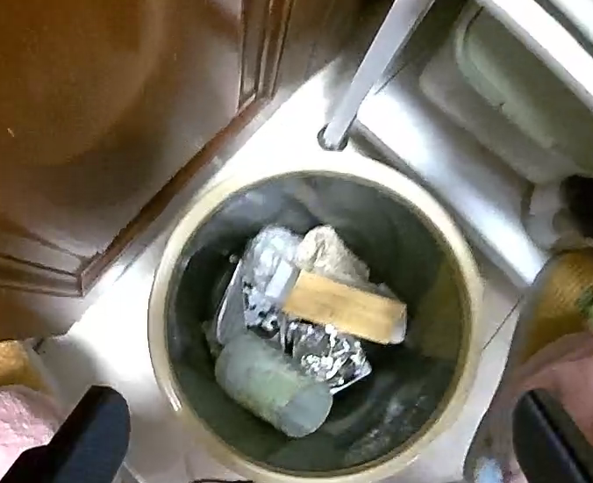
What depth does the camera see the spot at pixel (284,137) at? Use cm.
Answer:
63.4 cm or so.
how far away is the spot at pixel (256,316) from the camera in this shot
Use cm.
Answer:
I'd estimate 54.1 cm.
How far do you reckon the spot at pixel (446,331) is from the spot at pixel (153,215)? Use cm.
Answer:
Close to 28.5 cm.
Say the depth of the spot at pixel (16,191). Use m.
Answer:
Somewhere near 0.251 m.
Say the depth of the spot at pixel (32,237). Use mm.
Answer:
Depth: 313 mm.
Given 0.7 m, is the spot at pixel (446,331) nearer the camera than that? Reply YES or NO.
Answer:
YES.
